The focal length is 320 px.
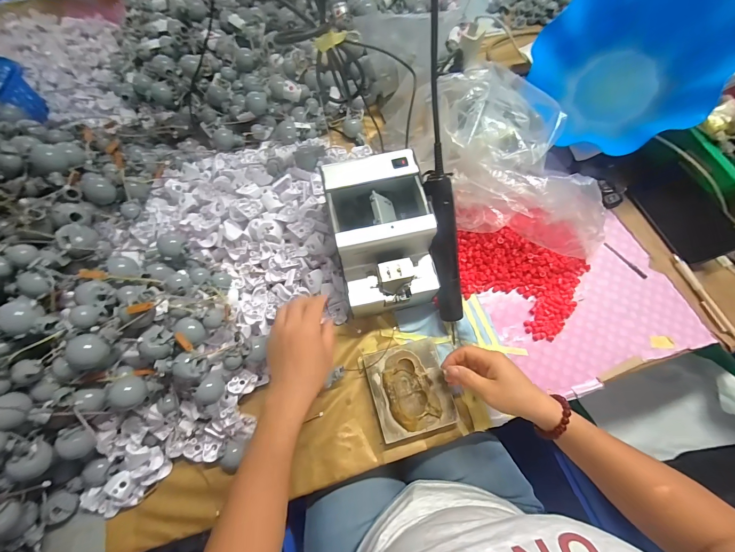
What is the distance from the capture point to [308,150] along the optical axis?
52.3 centimetres

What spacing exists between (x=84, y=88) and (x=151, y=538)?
2.766ft

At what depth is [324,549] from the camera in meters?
0.44

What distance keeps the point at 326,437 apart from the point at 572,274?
453 mm

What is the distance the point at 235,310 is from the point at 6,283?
251mm

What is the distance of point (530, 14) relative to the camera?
772mm

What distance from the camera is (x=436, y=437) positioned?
0.44 m

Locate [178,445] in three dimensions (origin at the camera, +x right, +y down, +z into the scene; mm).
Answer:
(-255, 228, 426)

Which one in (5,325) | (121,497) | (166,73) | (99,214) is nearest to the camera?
(5,325)

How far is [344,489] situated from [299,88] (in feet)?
2.25

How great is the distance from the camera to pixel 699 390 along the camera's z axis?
753 mm

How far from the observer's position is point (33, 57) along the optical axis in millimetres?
695

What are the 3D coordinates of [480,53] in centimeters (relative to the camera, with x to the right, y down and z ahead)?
(26.2, -51.5, 73.1)

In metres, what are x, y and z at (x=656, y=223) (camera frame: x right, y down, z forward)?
(0.522, -0.094, 0.570)

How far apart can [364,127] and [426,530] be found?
2.123 feet

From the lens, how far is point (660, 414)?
0.74m

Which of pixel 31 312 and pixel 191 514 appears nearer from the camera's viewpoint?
pixel 31 312

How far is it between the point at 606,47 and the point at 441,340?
57.3 centimetres

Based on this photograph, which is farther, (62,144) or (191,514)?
(62,144)

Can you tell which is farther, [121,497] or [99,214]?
[99,214]

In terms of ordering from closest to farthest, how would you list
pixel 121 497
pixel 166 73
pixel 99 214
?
pixel 121 497, pixel 99 214, pixel 166 73

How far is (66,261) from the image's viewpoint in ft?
1.26

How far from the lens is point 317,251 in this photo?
18.70 inches
